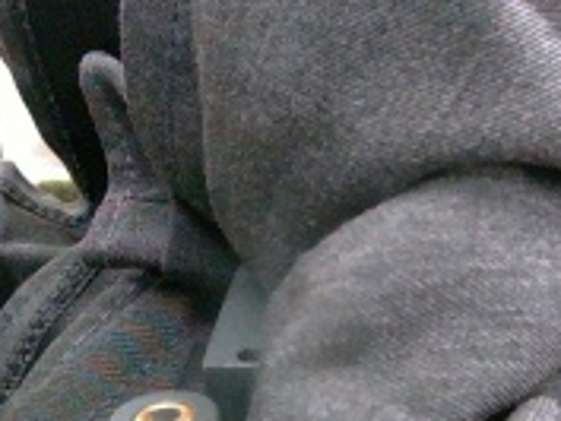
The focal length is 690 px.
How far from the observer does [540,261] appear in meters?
0.069

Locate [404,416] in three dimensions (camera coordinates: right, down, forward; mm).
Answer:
(12, 20, 64)

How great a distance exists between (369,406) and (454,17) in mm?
42

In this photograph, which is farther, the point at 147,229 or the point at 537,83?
the point at 147,229

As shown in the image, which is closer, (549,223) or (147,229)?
(549,223)

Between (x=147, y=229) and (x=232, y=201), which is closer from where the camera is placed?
(x=232, y=201)

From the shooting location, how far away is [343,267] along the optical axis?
75mm

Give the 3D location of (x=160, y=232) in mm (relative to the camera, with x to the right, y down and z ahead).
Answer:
(-23, 5, 137)

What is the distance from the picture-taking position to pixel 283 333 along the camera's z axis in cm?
7.7

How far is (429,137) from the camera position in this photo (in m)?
0.076

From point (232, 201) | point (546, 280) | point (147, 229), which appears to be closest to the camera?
point (546, 280)

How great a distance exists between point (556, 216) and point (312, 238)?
3.1 centimetres

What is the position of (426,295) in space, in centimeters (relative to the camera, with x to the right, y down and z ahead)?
(1.5, 0.9, 6.9)

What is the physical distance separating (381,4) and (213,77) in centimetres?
2.5

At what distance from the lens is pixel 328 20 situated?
80 mm

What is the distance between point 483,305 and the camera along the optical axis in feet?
0.224

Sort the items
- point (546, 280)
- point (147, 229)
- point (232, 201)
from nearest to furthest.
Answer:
1. point (546, 280)
2. point (232, 201)
3. point (147, 229)

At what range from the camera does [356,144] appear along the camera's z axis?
81mm

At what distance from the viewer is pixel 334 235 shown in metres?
0.080

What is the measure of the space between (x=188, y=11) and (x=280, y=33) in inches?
0.86

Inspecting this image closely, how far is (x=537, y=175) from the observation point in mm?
73
